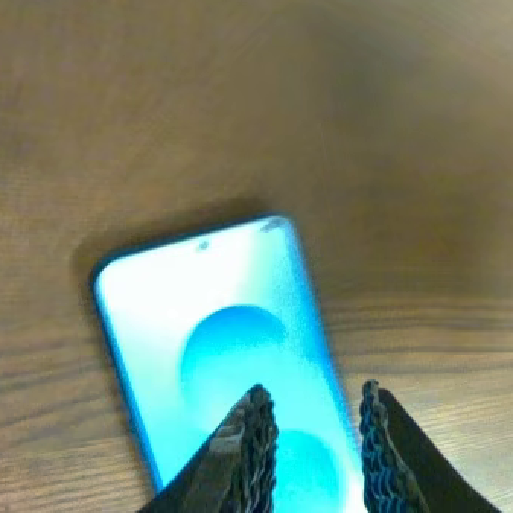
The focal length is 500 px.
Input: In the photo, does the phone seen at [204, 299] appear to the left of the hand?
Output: Yes.
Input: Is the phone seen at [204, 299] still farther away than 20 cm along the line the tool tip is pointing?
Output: No.
